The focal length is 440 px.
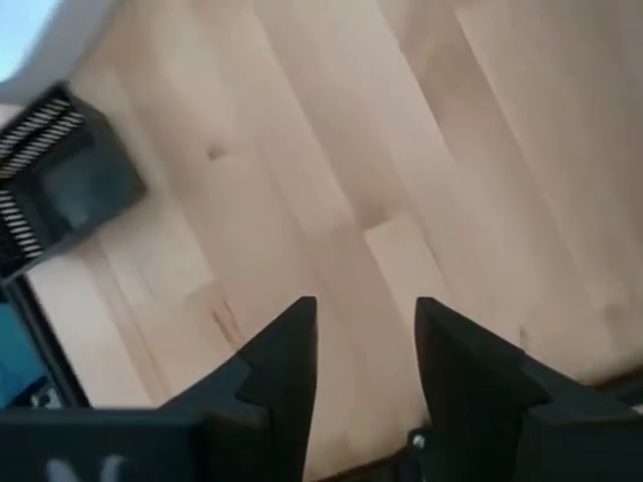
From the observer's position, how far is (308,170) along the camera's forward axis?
0.37m

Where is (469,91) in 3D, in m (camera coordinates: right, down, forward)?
(0.118, -0.119, 0.342)

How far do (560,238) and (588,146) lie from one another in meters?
0.07

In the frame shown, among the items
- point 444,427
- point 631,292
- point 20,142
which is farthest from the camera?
point 20,142

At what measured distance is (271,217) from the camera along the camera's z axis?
0.39 m

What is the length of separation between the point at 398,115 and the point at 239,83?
141 millimetres

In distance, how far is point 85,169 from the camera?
16.34 inches

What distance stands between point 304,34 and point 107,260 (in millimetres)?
280

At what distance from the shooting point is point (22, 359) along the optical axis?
51.5 cm

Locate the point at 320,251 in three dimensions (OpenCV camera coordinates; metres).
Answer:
(-0.001, 0.009, 0.379)

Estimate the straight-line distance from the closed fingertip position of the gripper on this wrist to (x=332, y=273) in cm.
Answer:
27.1

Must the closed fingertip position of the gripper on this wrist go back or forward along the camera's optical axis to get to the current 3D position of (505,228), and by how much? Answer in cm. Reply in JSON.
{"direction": "forward", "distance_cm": 23.8}

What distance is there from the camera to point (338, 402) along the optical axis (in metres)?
0.39

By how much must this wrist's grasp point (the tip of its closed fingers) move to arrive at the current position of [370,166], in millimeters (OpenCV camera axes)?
(29, -81, 255)

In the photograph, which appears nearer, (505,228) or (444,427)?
(444,427)

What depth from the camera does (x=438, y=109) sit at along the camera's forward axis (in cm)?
34.8

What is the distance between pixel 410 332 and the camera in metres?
0.37

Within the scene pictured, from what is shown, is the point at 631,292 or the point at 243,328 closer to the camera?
the point at 631,292

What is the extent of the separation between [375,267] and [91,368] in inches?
12.08

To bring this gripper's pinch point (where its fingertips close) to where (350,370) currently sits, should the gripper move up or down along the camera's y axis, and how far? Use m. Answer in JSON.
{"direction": "down", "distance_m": 0.096}

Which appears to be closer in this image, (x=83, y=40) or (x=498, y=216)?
(x=498, y=216)

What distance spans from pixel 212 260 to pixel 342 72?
0.20 meters

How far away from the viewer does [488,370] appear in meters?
0.07

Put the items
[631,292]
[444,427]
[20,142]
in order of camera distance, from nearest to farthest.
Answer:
[444,427], [631,292], [20,142]

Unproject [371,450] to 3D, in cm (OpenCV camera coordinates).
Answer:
(4.5, 18.9, 38.7)

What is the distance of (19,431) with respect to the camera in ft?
0.11

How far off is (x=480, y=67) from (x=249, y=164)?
8.09 inches
